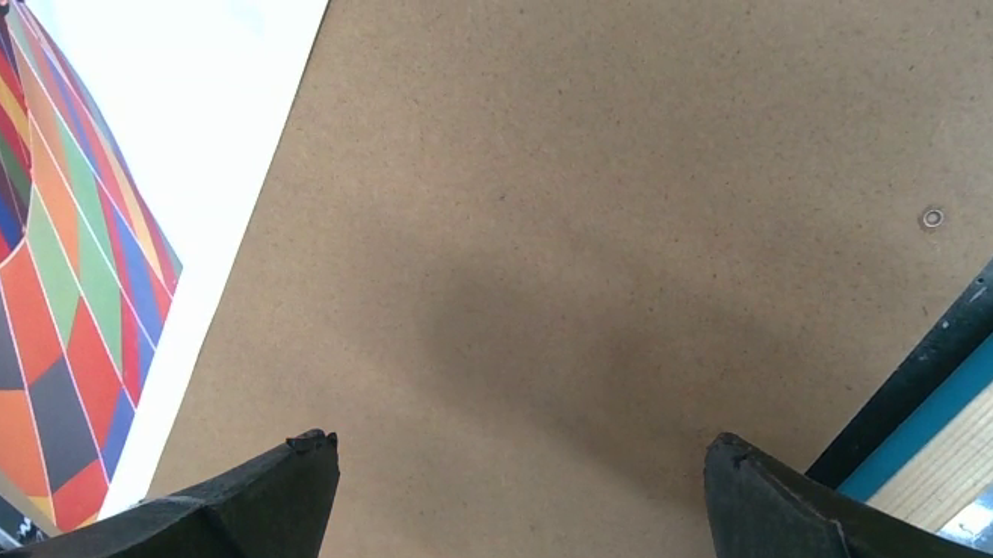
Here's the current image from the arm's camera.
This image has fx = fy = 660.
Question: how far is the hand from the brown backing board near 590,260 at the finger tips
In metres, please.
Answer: 0.048 m

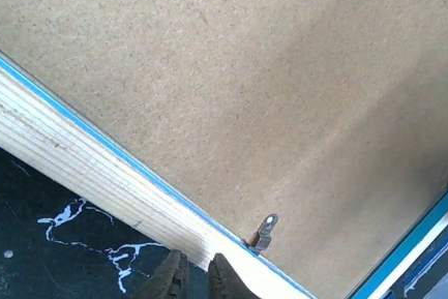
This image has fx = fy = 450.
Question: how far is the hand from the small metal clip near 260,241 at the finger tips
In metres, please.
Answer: 0.042 m

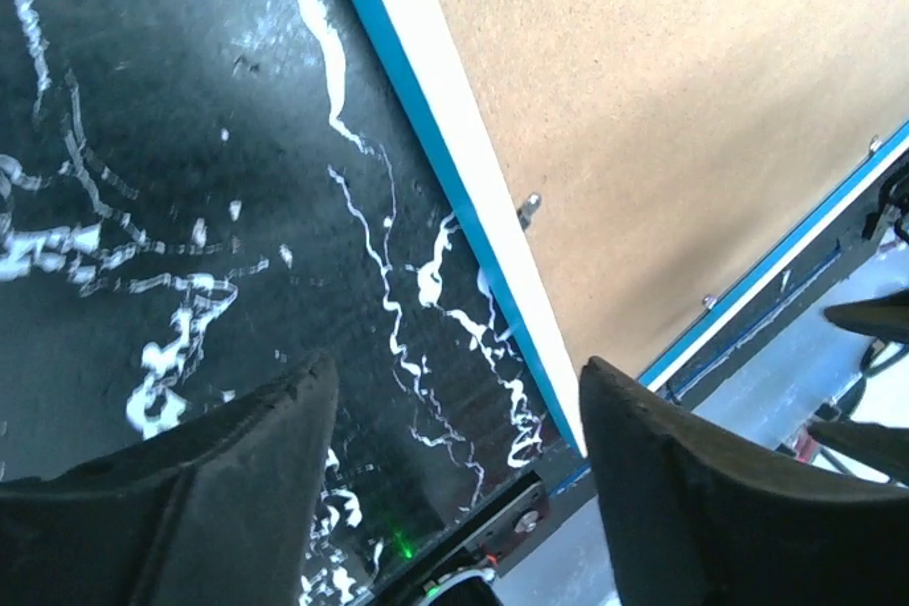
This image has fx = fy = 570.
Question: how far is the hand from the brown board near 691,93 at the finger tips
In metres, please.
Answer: 0.177 m

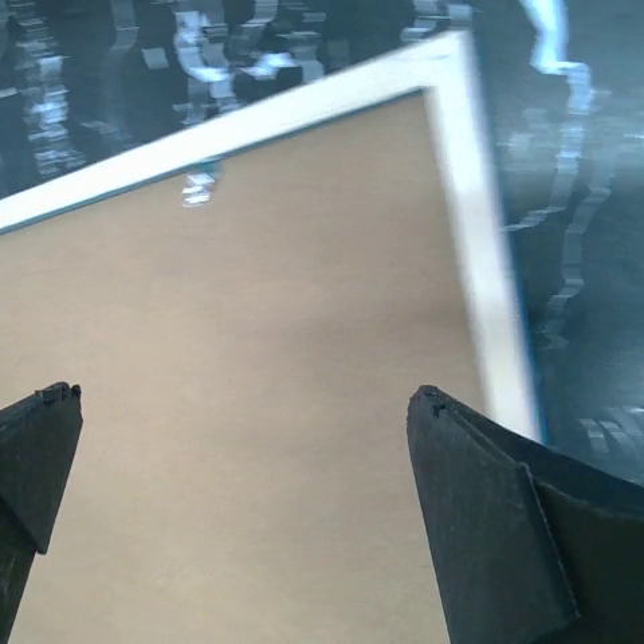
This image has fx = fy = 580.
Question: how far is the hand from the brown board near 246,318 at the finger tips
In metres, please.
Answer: 0.134 m

